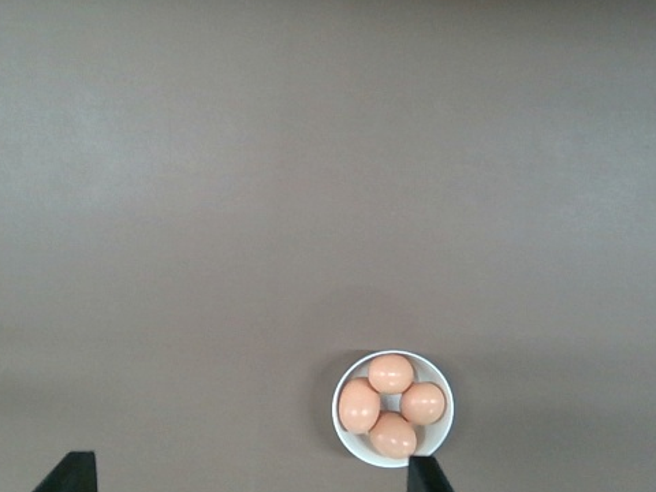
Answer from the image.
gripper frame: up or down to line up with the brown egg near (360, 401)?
down
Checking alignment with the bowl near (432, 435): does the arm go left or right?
right
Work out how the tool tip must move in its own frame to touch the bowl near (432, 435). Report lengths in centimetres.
15.5 cm right, 14.4 cm down, 35.0 cm forward
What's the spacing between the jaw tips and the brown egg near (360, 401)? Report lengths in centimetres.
36.8 cm
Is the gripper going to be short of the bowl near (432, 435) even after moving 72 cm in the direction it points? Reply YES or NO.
NO
